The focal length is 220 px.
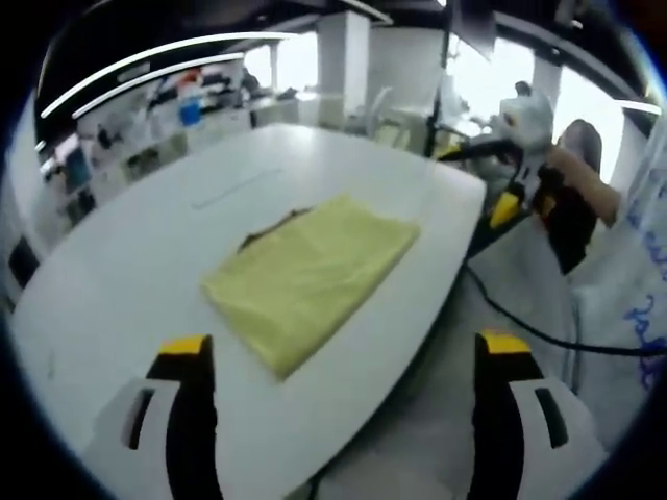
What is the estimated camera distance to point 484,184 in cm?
63.8

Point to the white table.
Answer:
(136, 260)

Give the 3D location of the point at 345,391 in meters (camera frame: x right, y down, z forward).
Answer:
(0.004, 0.169, 0.214)

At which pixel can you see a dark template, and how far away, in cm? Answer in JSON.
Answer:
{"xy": [253, 239], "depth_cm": 38.5}

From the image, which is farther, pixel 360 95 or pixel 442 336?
pixel 360 95

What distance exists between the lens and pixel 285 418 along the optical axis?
7.25 inches

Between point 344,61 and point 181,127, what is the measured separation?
125.05 inches

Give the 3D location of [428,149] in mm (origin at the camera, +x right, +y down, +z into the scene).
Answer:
(427, -464, 960)

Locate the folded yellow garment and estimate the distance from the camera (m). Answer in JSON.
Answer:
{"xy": [310, 275], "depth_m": 0.336}

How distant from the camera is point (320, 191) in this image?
0.540 meters

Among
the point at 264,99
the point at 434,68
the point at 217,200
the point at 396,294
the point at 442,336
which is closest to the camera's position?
the point at 442,336

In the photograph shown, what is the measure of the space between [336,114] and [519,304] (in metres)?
3.965

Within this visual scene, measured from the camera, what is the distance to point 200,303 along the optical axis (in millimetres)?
286

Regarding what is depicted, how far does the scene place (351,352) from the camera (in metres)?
0.252

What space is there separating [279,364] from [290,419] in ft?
0.235

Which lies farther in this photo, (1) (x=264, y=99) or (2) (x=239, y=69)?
(2) (x=239, y=69)

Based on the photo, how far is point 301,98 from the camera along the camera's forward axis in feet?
8.626

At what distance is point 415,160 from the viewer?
0.737 metres

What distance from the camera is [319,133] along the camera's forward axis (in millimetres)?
960

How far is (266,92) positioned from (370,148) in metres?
4.129
